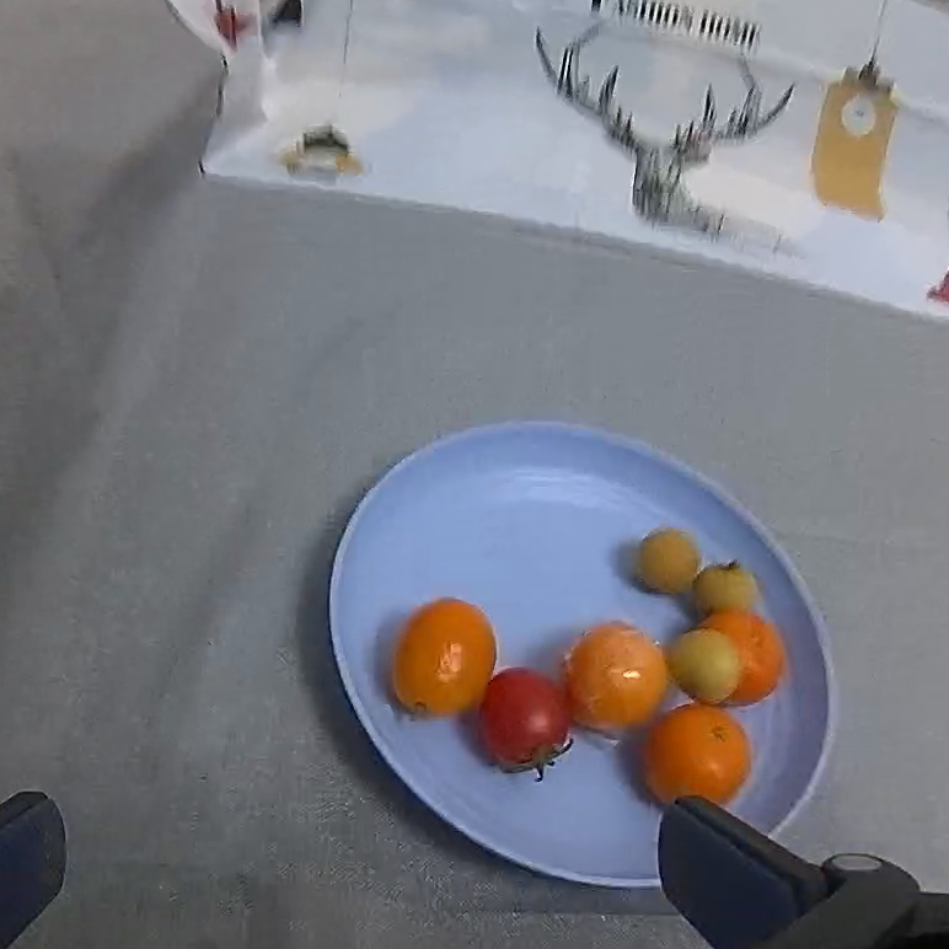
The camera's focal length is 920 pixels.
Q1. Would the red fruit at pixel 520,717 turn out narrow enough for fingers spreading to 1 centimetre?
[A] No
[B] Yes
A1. A

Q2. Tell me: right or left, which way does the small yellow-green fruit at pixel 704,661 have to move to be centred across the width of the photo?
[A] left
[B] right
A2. A

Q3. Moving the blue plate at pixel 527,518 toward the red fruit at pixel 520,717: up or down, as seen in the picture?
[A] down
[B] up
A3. A

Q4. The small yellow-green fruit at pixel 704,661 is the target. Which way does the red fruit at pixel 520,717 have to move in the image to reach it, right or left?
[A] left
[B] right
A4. B

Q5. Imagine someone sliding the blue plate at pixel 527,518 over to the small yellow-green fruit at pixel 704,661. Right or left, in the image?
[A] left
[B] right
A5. B

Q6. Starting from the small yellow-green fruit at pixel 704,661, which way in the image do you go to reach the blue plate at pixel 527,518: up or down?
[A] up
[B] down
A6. A

